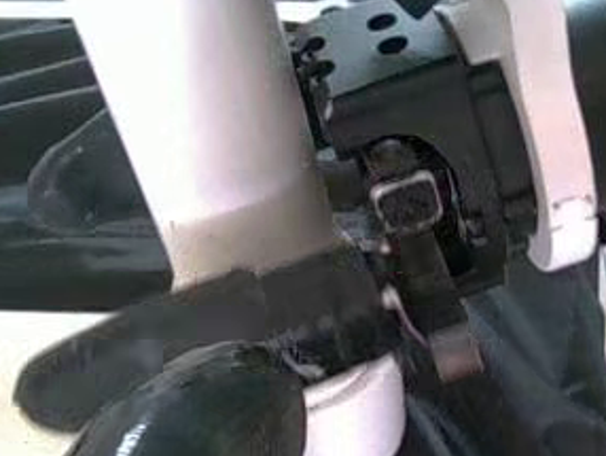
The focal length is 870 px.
Q: How far from the camera would you say the spot at (215, 401) is (inches)?
A: 3 inches
Q: Tell me: the spot at (348, 412) or the spot at (532, 85), which is nearer the camera?
A: the spot at (532, 85)
Q: Is the spot at (248, 194) less than 3.7 inches away from where the picture was taken?
A: no
Q: If I'm looking through this camera, how far away is the spot at (242, 291) (inches)?
A: 6 inches
